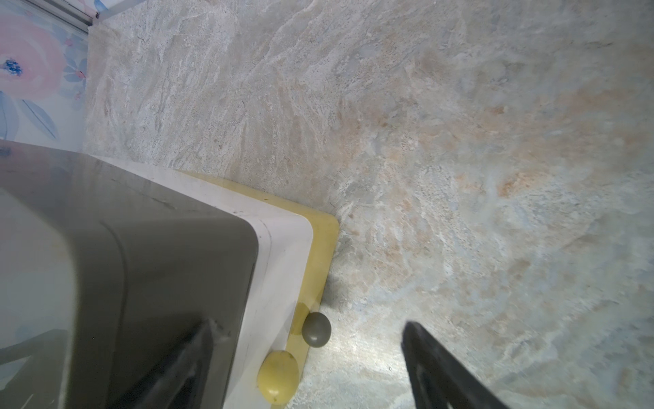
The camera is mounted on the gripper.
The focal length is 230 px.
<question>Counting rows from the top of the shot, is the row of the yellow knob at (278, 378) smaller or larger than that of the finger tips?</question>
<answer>larger</answer>
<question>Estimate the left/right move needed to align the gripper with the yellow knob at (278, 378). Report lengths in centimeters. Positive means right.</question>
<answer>-2.5</answer>
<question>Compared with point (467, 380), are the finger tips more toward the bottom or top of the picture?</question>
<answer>top</answer>
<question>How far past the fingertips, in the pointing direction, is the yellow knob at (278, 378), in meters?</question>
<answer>0.029</answer>
